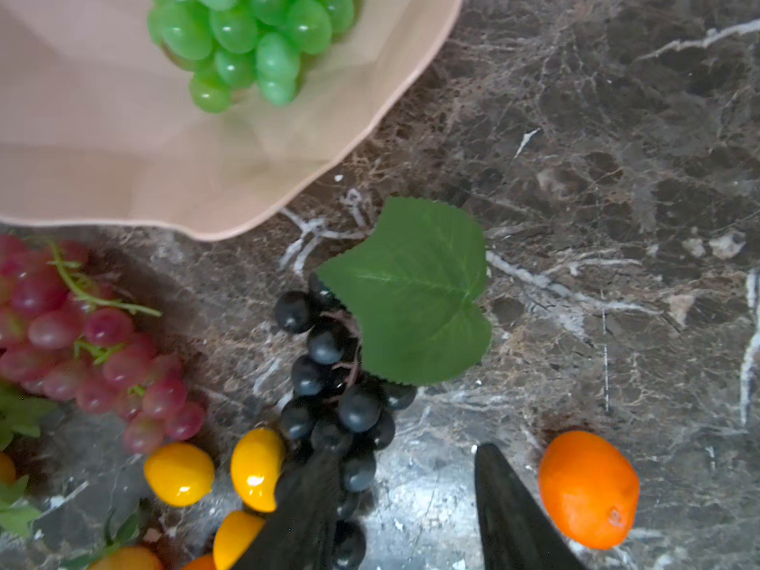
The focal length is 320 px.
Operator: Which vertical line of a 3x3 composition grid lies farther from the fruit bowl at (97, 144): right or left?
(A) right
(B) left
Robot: A
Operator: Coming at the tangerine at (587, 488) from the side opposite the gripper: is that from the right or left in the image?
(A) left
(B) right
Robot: B
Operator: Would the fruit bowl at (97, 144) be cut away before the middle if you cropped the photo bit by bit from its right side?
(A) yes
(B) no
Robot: B
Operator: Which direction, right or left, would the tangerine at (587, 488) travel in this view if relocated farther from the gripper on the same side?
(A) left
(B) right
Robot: B
